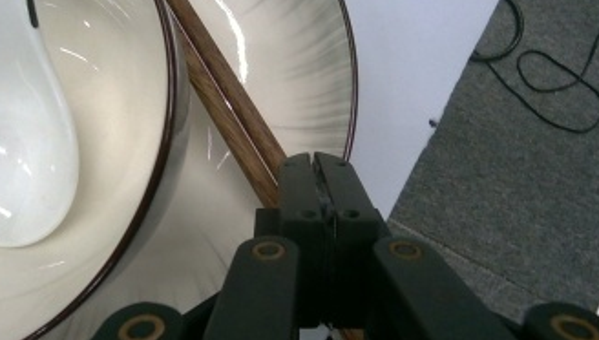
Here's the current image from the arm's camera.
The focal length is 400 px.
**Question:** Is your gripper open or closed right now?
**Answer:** The gripper looks closed, with its two fingertips together.

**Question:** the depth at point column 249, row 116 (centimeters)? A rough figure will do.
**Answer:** 13

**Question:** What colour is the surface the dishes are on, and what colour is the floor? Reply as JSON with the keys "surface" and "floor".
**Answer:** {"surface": "white", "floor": "grey"}

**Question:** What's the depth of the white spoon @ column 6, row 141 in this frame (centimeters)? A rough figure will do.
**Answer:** 11

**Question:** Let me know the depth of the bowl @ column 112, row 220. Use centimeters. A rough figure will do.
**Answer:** 12

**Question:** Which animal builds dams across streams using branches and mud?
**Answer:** Beavers build dams out of branches and mud.

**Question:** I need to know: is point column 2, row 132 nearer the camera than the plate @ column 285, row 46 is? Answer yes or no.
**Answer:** Yes

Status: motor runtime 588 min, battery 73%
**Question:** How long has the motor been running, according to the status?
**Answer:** The motor has been running for 588 minutes.

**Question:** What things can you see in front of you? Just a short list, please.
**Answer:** Spoon, bowl, plate, chopsticks, black cable

